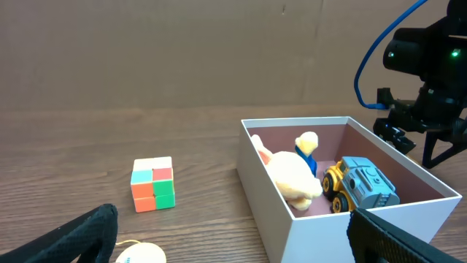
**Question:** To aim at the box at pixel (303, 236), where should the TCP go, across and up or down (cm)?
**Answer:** right by 6.4, down by 10.8

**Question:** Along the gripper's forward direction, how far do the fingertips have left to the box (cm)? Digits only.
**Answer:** 8.2

